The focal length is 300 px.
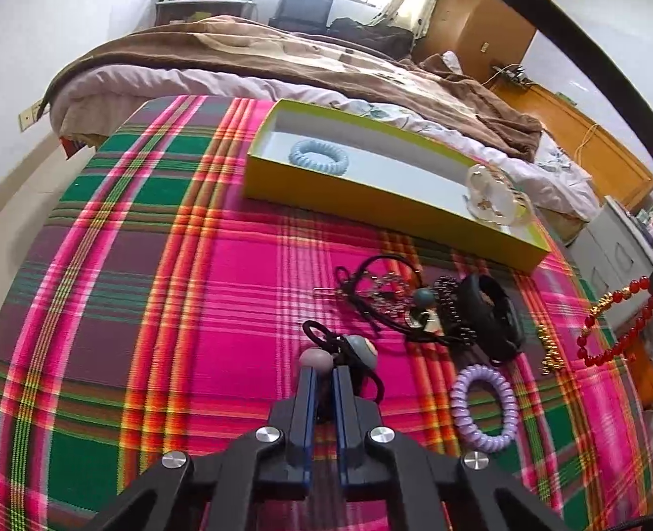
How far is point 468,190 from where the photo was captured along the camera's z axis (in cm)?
33.1

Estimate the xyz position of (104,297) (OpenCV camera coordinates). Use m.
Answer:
(-0.118, 0.014, 0.129)

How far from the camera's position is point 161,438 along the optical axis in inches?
3.77

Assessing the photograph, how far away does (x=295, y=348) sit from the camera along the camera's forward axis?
143mm

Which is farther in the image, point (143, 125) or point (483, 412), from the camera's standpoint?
point (143, 125)

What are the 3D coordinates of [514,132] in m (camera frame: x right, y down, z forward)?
(0.802, -0.595, 1.037)

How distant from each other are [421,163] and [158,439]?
353 millimetres

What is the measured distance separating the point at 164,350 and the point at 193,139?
0.698ft

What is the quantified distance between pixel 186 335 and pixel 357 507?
111 mm

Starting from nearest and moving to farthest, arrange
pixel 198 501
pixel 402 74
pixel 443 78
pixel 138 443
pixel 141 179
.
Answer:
pixel 198 501, pixel 138 443, pixel 141 179, pixel 402 74, pixel 443 78

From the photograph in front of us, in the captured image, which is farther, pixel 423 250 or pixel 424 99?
pixel 424 99

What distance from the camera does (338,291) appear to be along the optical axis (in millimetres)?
174

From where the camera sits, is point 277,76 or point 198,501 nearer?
point 198,501

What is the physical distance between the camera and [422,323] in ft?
0.553

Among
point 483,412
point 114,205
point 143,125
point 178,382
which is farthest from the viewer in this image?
point 143,125

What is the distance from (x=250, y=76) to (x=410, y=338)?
66.7cm

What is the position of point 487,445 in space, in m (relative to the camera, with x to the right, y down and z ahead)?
(0.086, 0.092, 0.123)

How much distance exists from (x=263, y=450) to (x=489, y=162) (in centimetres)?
88.8

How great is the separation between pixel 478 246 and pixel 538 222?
0.748ft

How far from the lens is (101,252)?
14.5 cm

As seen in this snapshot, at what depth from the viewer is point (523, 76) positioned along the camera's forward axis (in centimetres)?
145.6

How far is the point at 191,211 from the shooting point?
187mm

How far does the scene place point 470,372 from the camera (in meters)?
0.153
